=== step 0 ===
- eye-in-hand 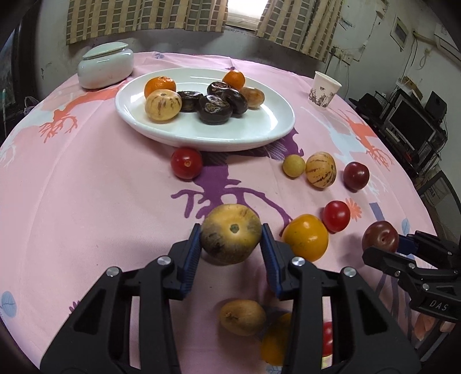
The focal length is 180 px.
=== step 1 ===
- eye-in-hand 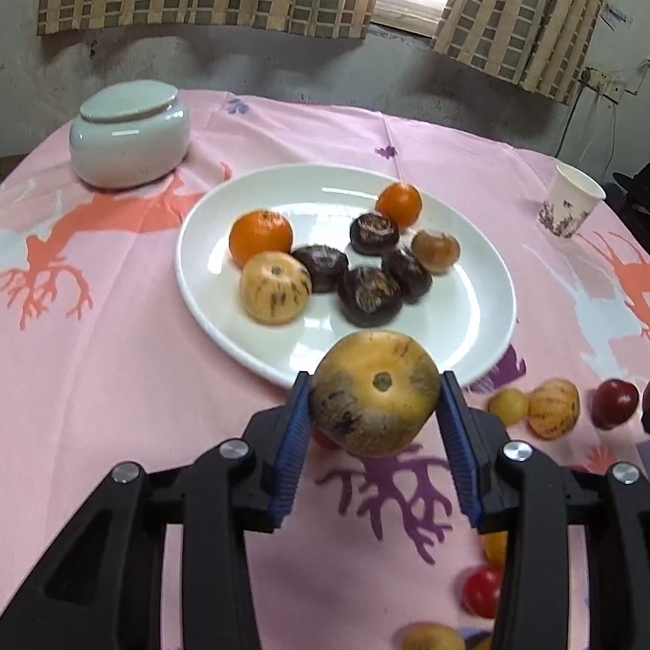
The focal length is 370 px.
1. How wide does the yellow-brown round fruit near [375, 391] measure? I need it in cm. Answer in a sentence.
I'd estimate 3.7cm.
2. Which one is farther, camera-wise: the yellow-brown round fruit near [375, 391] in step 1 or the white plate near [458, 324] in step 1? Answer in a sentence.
The white plate sits farther back.
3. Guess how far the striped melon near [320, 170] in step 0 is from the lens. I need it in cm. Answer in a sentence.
The depth is 17.2cm.
